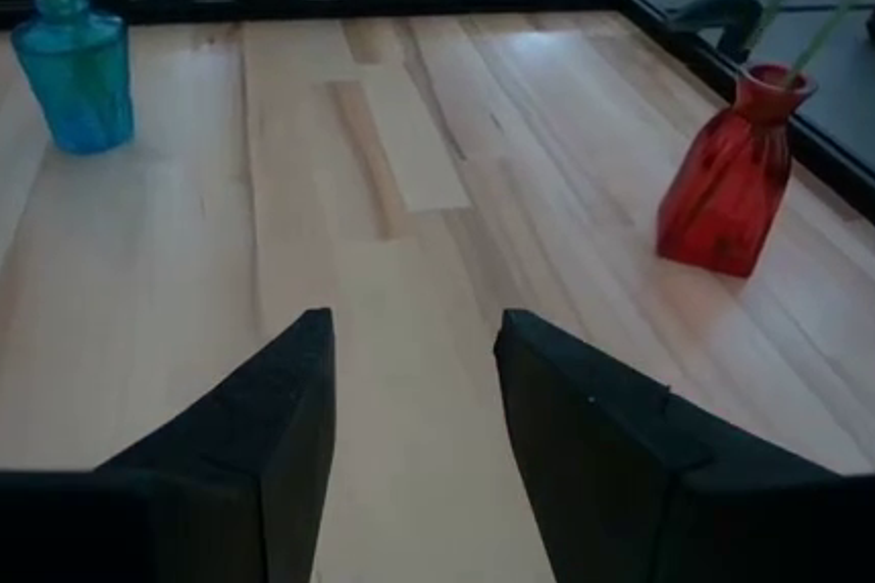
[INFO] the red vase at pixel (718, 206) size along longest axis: 114 millimetres
